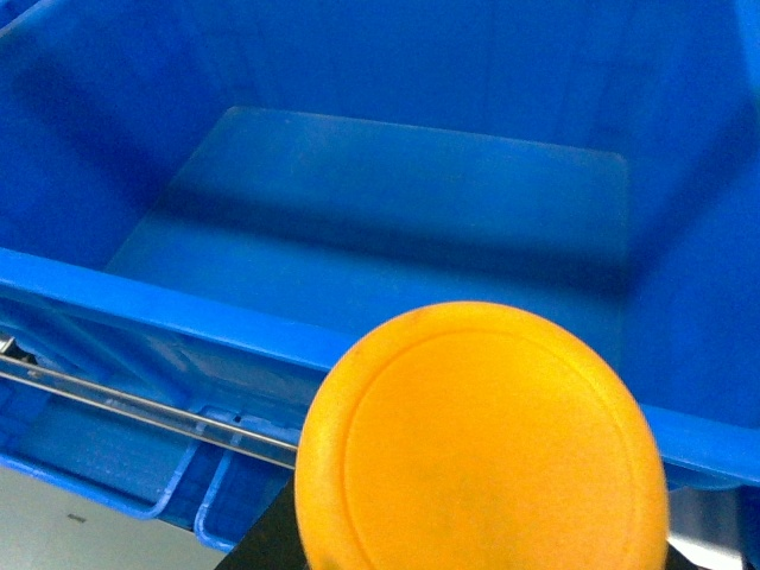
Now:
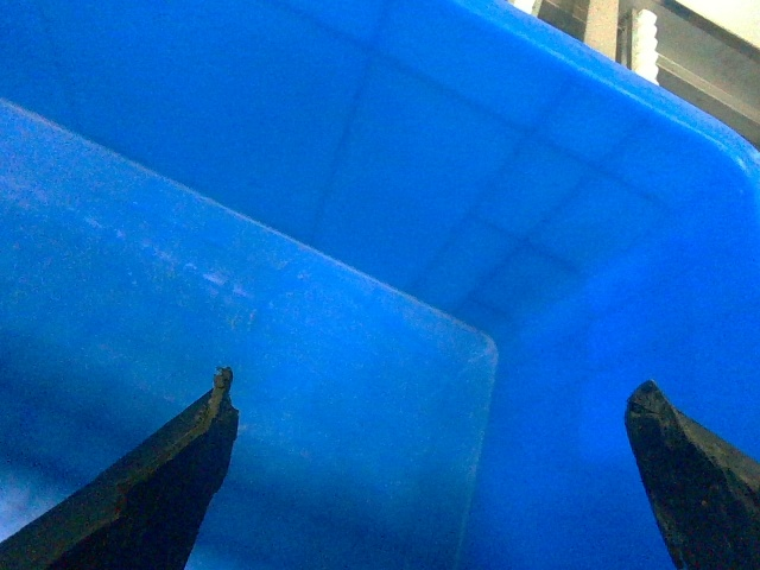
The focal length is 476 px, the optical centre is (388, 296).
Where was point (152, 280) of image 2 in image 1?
[403, 171]
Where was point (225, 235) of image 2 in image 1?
[432, 141]
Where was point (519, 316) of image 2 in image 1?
[629, 125]
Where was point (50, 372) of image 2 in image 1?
[370, 218]
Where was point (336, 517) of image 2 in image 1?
[540, 258]
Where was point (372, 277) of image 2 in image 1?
[526, 140]
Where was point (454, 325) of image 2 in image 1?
[588, 154]
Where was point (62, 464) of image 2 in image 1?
[391, 252]
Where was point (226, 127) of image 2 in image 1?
[425, 71]
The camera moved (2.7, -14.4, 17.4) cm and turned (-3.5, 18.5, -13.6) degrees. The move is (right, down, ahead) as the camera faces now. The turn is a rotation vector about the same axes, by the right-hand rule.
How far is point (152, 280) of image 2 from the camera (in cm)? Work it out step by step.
In image 1: (403, 171)
Lens distortion: small
Corrected for the turn = (403, 171) rotated by (3.5, -18.5, 13.6) degrees = (281, 123)
Parallax in y = 123 − 280 = -157 px
Pixels from centre = 123 − 296 = -173 px
Depth = (focal length × move down − pixels from centre × move ahead) / parallax = (476 × (-14.4) − (-173) × 17.4) / (-157) = (-6854.4 − (-3010.2)) / (-157) = -3844.2 / (-157) = 24.5 cm
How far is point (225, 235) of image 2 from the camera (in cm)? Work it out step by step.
In image 1: (432, 141)
Lens distortion: small
Corrected for the turn = (432, 141) rotated by (3.5, -18.5, 13.6) degrees = (318, 103)
Parallax in y = 103 − 235 = -132 px
Pixels from centre = 103 − 296 = -193 px
Depth = (focal length × move down − pixels from centre × move ahead) / parallax = (476 × (-14.4) − (-193) × 17.4) / (-132) = (-6854.4 − (-3358.2)) / (-132) = -3496.2 / (-132) = 26.5 cm
